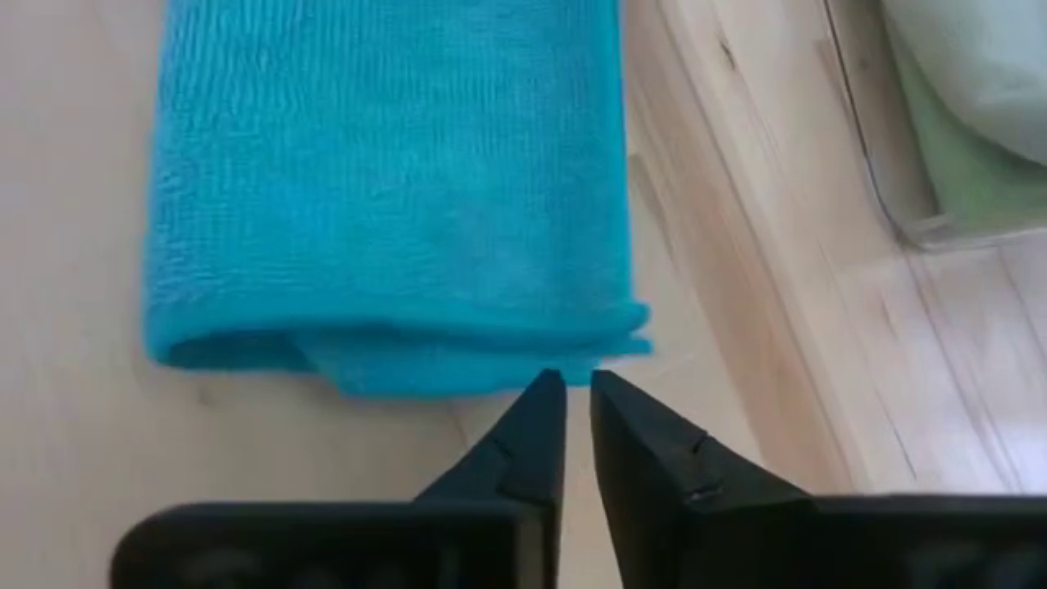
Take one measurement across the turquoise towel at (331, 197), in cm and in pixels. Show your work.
True span ≈ 12.3 cm
Edges: (151, 197), (625, 197)
Span in the image = 625 − 151 = 474 px
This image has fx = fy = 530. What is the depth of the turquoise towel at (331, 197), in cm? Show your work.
Distance = focal length × true span / span in the image = 530 × 12.3 / 474 = 13.8 cm
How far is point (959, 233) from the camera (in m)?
0.221
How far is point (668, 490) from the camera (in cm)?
6.6
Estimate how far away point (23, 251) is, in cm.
11.0
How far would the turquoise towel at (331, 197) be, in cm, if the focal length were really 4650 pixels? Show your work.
Distance = focal length × true span / span in the image = 4650 × 12.3 / 474 = 120.7 cm
